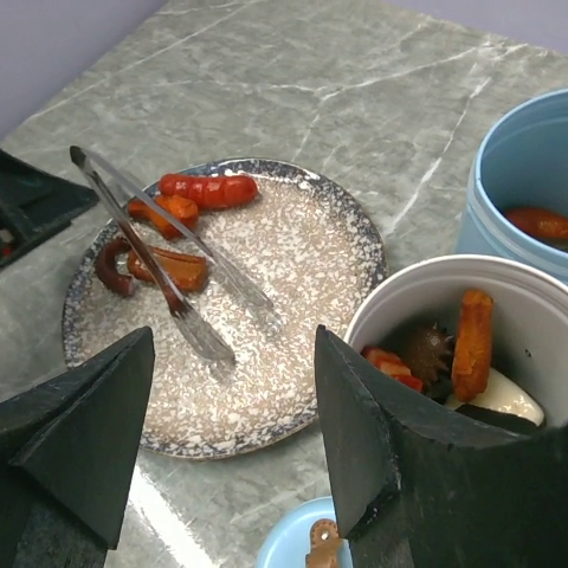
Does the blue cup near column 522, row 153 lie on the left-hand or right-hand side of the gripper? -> right
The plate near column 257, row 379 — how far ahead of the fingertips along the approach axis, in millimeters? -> about 87 mm
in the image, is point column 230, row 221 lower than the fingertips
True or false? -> false
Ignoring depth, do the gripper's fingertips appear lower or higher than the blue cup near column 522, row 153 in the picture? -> lower
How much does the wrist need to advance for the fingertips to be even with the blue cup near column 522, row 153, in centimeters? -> about 13.9 cm
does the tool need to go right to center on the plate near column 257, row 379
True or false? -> true
